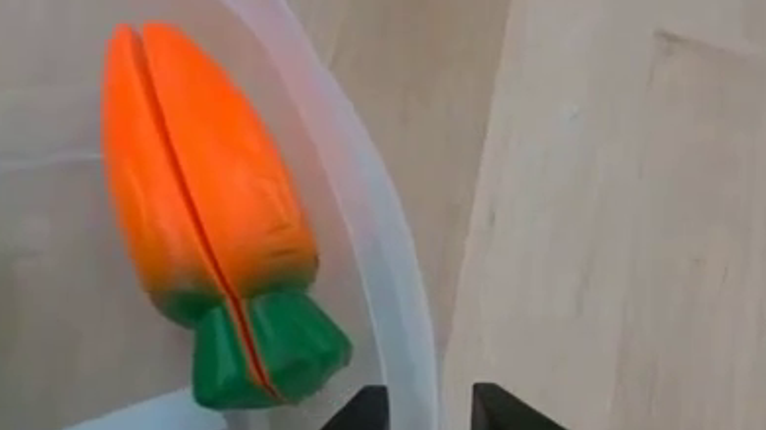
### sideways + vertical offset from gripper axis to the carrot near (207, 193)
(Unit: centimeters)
4.1 centimeters to the left and 3.3 centimeters up

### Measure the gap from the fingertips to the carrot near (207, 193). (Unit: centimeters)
Approximately 5.7 centimeters

